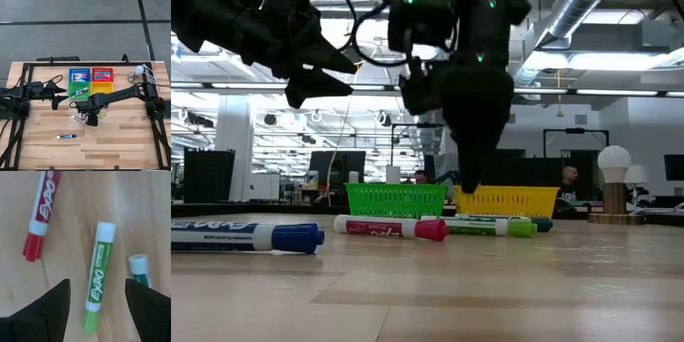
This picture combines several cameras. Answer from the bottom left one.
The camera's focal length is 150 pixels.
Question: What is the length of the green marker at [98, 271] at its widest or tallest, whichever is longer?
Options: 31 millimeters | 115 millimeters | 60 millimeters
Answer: 115 millimeters

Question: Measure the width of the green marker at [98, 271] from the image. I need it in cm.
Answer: 1.6 centimeters

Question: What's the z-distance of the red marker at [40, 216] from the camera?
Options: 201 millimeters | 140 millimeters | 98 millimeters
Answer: 140 millimeters

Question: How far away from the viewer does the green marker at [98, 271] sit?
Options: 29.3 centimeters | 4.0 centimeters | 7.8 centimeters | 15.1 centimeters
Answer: 15.1 centimeters

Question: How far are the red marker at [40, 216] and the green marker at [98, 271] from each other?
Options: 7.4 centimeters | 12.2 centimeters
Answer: 7.4 centimeters

